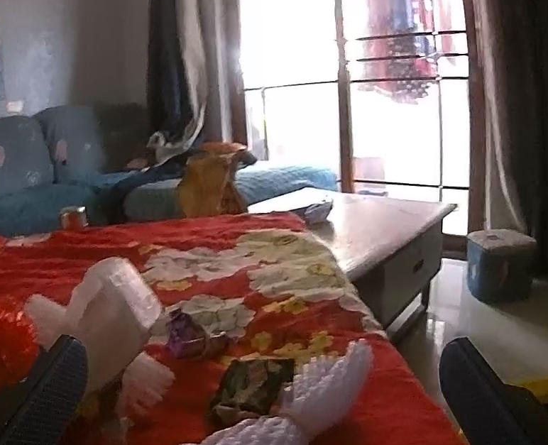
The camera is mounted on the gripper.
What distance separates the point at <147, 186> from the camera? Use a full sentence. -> The z-distance from the camera to the point at <147, 186> is 216.6 centimeters.
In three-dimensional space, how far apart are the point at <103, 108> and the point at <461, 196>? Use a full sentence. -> A straight line from the point at <103, 108> to the point at <461, 196> would be 256.5 centimeters long.
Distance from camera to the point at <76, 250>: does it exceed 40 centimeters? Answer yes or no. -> Yes
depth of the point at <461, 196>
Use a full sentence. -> The z-distance from the camera to the point at <461, 196> is 227.5 centimeters.
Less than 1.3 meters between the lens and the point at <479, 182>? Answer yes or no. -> No
